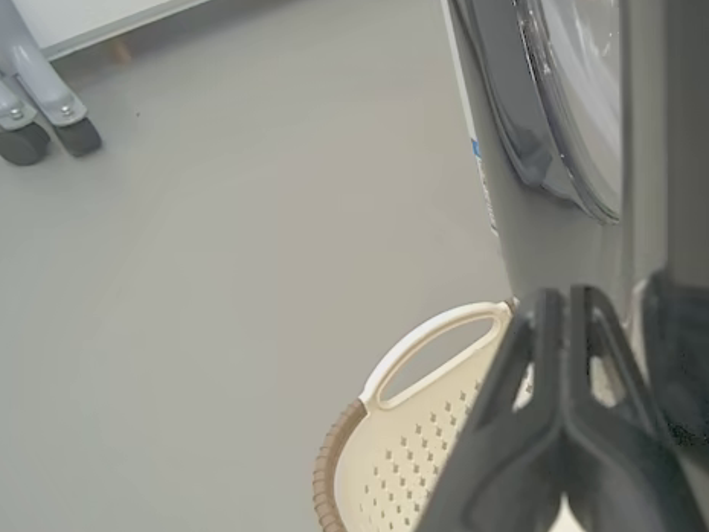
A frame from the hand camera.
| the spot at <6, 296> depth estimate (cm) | 89 |
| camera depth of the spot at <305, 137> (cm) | 100 |
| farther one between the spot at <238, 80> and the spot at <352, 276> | spot at <238, 80> |
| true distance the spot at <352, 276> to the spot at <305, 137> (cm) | 28 |
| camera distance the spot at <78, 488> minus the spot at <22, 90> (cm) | -47 |
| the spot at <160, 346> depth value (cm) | 78 |
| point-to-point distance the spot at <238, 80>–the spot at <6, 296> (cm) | 43 |
